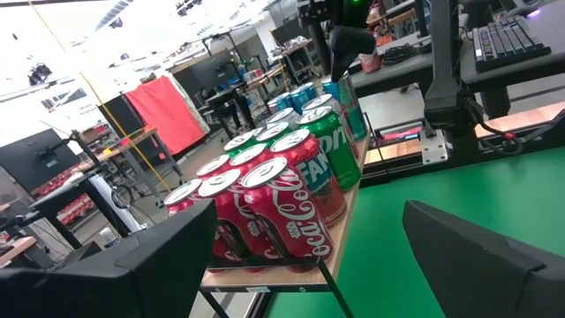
Laterally, the red Coca-Cola can at (279, 199) lies away from the gripper tips by 1.6 cm left.
From the fingertips, the distance to the silver lid at (267, 170) comes to 18.9 cm.
The TCP must translate sideways to align with the green can at (319, 119), by 3.5 cm right.
In the pointing direction, the distance still to close between the jaws and the red Coca-Cola can at (279, 199) is 15.3 cm.
